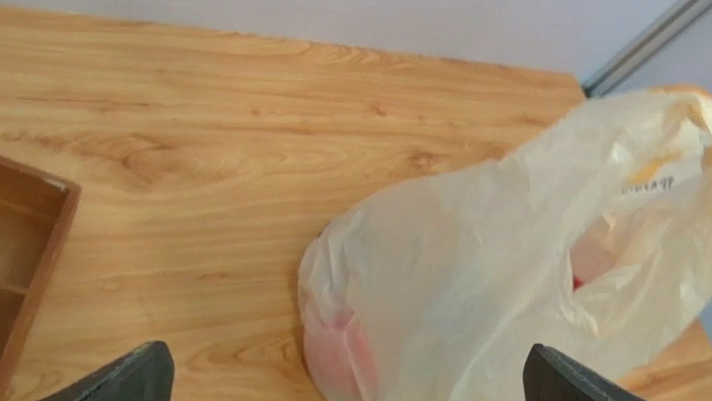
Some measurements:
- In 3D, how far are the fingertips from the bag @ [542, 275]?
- Approximately 189 mm
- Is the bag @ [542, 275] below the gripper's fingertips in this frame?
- No
